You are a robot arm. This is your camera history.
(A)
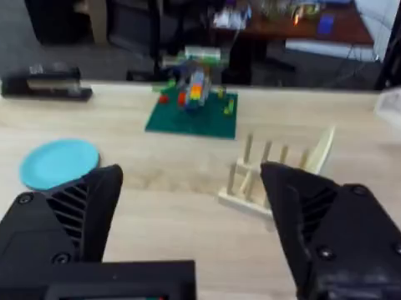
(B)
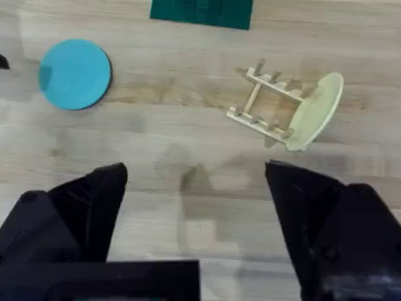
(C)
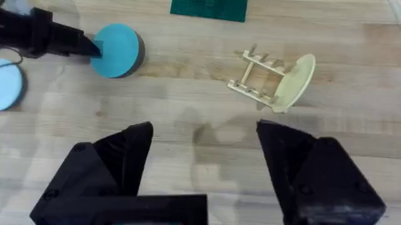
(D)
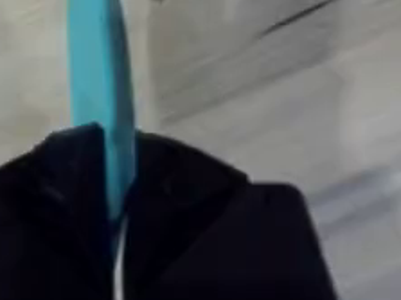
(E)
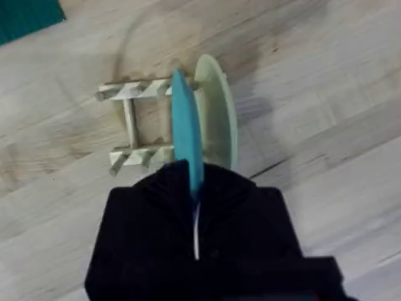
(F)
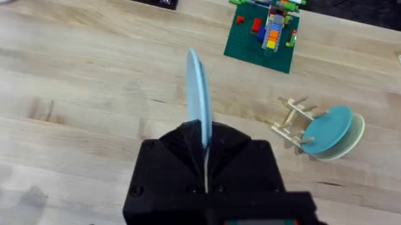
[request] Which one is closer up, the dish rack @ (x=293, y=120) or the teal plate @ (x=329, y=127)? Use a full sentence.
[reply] Between the dish rack @ (x=293, y=120) and the teal plate @ (x=329, y=127), the one more in the foreground is the teal plate.
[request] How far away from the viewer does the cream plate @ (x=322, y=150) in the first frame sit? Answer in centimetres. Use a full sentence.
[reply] In camera coordinates, the cream plate @ (x=322, y=150) in the first frame has a depth of 33.8 centimetres.
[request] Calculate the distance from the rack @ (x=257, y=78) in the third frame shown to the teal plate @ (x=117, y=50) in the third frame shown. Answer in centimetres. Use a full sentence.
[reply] A straight line from the rack @ (x=257, y=78) in the third frame shown to the teal plate @ (x=117, y=50) in the third frame shown would be 28.9 centimetres long.
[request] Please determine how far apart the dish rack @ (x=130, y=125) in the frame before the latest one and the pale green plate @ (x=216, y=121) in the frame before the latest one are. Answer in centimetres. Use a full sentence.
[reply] Measured point to point, the dish rack @ (x=130, y=125) in the frame before the latest one and the pale green plate @ (x=216, y=121) in the frame before the latest one are 11.1 centimetres apart.
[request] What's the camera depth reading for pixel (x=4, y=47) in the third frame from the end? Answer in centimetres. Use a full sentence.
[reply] Pixel (x=4, y=47) in the third frame from the end is at a depth of 42.7 centimetres.
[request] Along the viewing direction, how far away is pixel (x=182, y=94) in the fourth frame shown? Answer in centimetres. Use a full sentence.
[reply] In camera coordinates, pixel (x=182, y=94) in the fourth frame shown has a depth of 43.8 centimetres.
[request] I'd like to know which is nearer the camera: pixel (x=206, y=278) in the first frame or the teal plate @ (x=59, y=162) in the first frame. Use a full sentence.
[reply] Of pixel (x=206, y=278) in the first frame and the teal plate @ (x=59, y=162) in the first frame, nearest the camera position is pixel (x=206, y=278) in the first frame.
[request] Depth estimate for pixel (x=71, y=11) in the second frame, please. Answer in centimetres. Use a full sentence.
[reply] Along the camera's viewing axis, pixel (x=71, y=11) in the second frame is 49.2 centimetres out.
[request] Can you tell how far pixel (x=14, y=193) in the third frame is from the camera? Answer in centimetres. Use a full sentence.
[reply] Along the camera's viewing axis, pixel (x=14, y=193) in the third frame is 46.4 centimetres out.
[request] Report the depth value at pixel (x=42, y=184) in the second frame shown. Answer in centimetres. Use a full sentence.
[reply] The distance between the lens and pixel (x=42, y=184) in the second frame shown is 46.7 centimetres.
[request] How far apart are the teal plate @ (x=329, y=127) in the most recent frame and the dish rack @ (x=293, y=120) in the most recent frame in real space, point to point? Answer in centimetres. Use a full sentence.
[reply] The dish rack @ (x=293, y=120) in the most recent frame lies at a distance from the teal plate @ (x=329, y=127) in the most recent frame of about 8.5 centimetres.
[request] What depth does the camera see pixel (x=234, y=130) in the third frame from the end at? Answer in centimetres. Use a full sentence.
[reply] Seen from the camera, pixel (x=234, y=130) in the third frame from the end lies at a depth of 44.4 centimetres.
